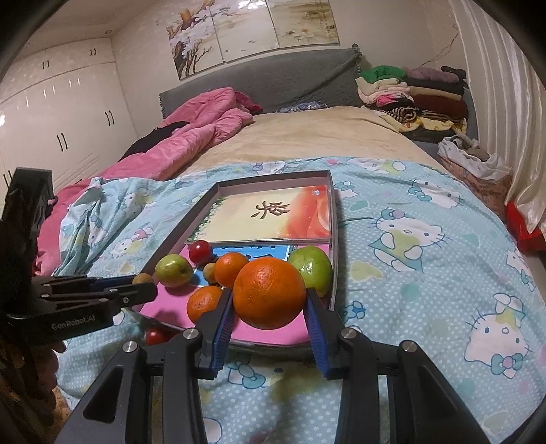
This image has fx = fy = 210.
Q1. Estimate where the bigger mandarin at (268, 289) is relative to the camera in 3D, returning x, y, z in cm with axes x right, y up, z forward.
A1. (-0.1, -2.4, 9.8)

